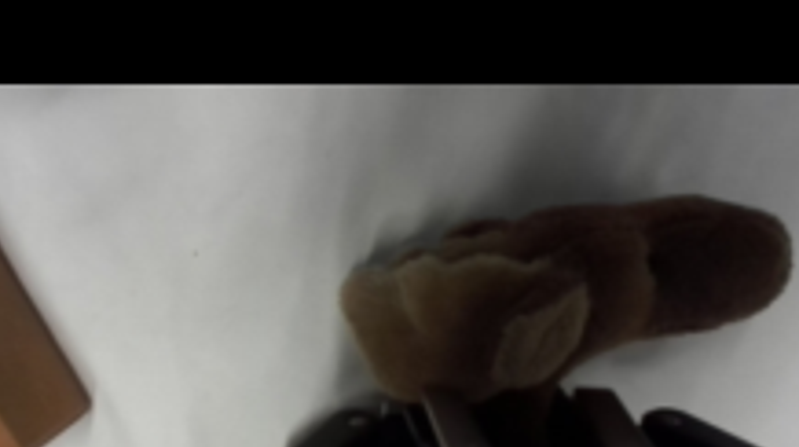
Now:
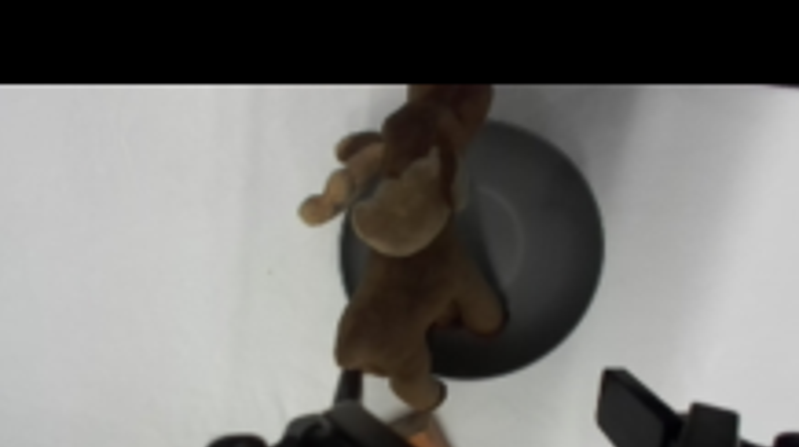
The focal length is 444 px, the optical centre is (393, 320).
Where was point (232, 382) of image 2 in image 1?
out of view
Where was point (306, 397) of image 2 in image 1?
out of view
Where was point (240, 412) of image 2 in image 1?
out of view
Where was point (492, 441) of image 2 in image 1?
[139, 305]
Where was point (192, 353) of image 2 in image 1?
out of view
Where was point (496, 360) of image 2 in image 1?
out of view
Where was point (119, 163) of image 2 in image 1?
out of view
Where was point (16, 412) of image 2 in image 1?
out of view
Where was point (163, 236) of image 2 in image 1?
out of view
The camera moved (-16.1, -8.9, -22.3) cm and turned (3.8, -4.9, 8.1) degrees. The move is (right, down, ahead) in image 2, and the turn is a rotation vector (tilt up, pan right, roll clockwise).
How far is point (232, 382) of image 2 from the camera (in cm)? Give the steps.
In image 1: out of view, so can't triangulate
Estimated depth ≈ 39.2 cm
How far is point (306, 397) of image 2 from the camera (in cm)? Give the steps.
In image 1: out of view, so can't triangulate
Estimated depth ≈ 39.0 cm
